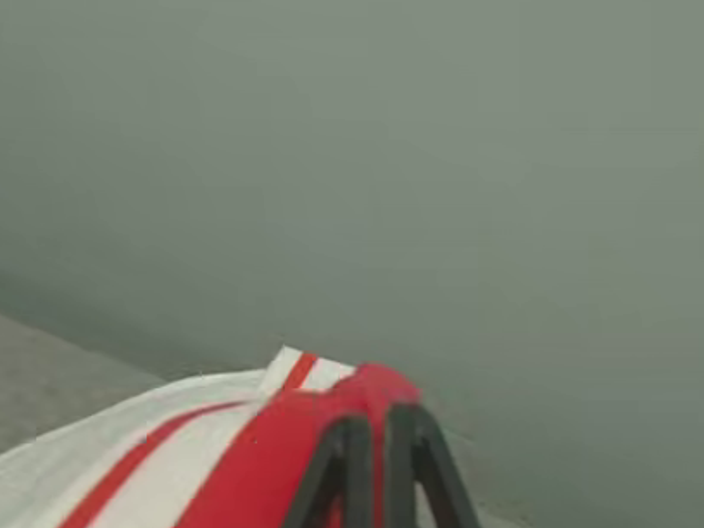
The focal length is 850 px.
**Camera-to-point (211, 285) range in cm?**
61.9 cm

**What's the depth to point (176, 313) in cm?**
64.7 cm

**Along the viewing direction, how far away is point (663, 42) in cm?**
42.7 cm

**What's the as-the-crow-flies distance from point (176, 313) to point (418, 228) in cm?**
21.8 cm

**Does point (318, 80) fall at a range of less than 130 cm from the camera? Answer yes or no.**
Yes

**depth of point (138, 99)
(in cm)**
56.7 cm

